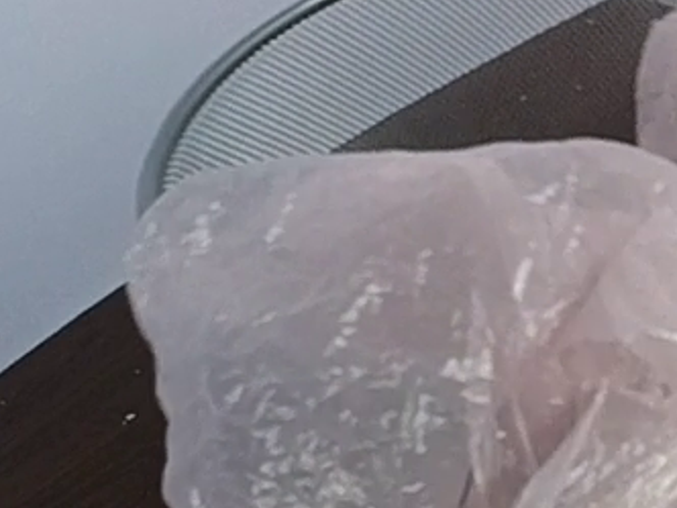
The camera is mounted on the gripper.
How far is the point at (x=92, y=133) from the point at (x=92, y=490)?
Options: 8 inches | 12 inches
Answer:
12 inches
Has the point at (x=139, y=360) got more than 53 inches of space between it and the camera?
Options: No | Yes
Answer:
No
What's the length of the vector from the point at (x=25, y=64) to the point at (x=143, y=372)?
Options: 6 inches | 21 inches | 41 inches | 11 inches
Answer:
11 inches
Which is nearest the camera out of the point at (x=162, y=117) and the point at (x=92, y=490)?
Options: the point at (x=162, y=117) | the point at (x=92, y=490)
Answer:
the point at (x=92, y=490)
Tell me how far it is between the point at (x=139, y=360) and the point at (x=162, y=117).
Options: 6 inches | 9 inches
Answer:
9 inches
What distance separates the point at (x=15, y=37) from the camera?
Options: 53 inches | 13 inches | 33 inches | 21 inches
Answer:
21 inches
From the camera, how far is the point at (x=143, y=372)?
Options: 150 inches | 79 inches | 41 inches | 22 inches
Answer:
22 inches
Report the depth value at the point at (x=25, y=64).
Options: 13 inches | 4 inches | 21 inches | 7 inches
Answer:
21 inches
